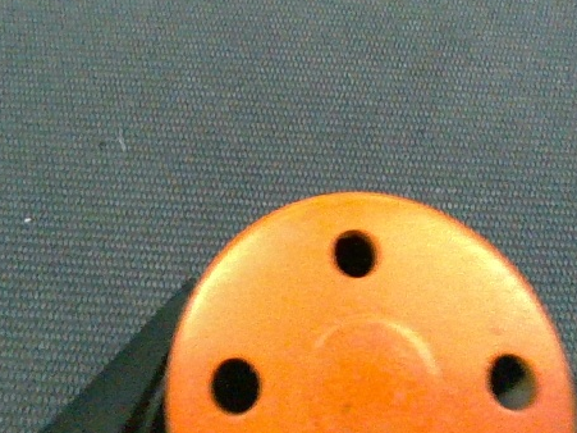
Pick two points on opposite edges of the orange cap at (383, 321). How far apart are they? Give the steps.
Real size ≈ 4.9 cm
Edges: (181, 321), (549, 321)
Size in the image = 549 - 181 = 368 px
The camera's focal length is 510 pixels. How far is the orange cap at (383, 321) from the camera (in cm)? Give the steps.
Distance = focal length * real size / size in the image = 510 * 4.9 / 368 = 6.8 cm
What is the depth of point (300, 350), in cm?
6.5
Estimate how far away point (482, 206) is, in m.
0.141
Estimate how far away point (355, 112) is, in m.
0.153
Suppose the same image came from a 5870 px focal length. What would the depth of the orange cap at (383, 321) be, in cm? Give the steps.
Distance = focal length * real size / size in the image = 5870 * 4.9 / 368 = 78.2 cm
